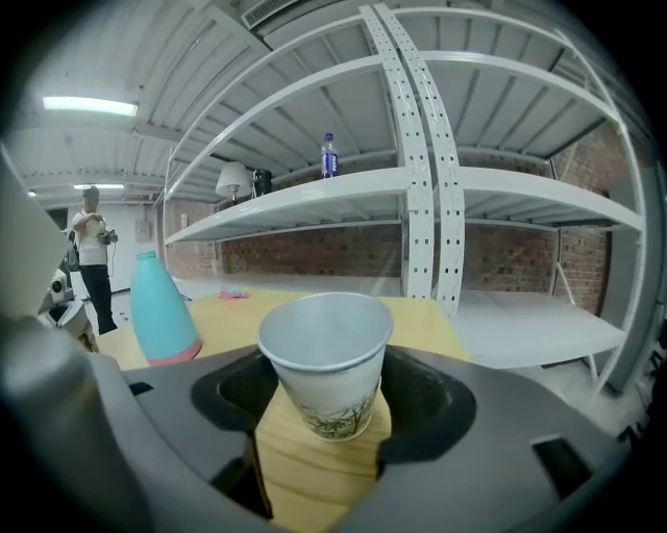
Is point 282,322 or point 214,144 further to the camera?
point 214,144

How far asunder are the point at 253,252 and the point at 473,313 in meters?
1.645

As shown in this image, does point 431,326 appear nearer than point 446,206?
Yes

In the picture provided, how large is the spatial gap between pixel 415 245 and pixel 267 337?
0.314 metres

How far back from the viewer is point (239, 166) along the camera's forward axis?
75.9 cm

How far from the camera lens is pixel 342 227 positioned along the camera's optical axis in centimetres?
103.7

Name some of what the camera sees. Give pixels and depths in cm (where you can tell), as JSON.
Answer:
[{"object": "plastic bottle", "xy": [329, 154], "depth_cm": 45.5}, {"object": "paper cup", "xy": [325, 358]}]

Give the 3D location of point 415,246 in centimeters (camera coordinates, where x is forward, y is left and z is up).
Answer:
(29.8, -17.4, 4.5)

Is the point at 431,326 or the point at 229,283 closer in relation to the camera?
the point at 431,326

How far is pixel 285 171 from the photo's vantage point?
1.039m

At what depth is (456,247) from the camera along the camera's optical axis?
26.7cm

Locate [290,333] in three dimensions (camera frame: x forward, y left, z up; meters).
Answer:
(0.095, 0.026, -0.042)

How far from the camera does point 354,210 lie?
0.589 meters

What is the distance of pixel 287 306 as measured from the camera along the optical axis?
0.323ft

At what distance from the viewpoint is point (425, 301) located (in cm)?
30.1

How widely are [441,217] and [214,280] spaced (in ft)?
5.047

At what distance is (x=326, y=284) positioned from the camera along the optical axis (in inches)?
35.02

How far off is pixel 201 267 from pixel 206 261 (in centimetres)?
24.3
